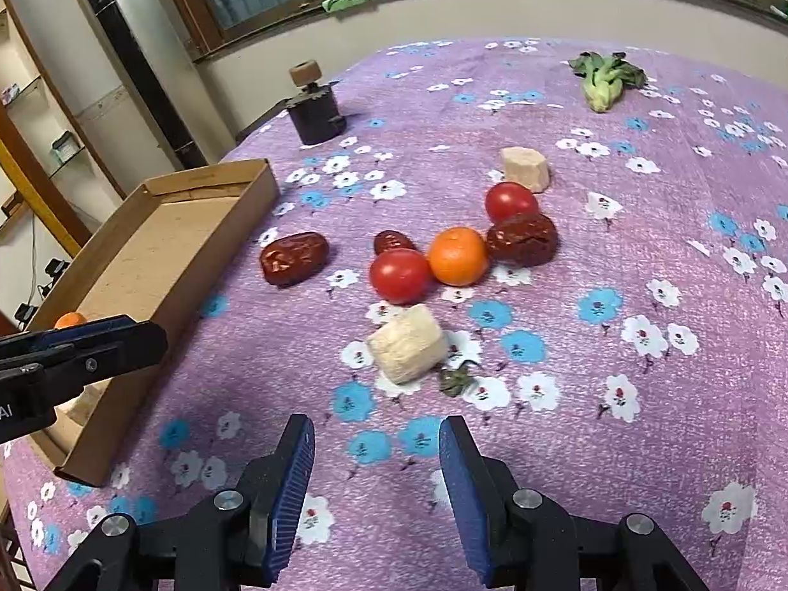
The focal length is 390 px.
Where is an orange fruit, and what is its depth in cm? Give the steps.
Position in the image: (457, 255)
Opposite edges: (451, 228), (464, 285)
Span in the image = √((464 - 451)² + (285 - 228)²) = 58 px
Actual span ≈ 3.2 cm
Depth = focal length · actual span / span in the image = 390 · 3.2 / 58 = 21.5 cm
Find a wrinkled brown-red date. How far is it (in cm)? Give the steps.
Position in the image: (291, 261)
Opposite edges: (261, 269), (329, 248)
Span in the image = √((329 - 261)² + (269 - 248)²) = 71 px
Actual span ≈ 4.6 cm
Depth = focal length · actual span / span in the image = 390 · 4.6 / 71 = 25.3 cm
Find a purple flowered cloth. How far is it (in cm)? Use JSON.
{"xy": [680, 370], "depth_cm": 14.0}
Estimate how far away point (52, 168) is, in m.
1.33
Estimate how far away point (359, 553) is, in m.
0.14
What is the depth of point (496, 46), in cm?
49.3
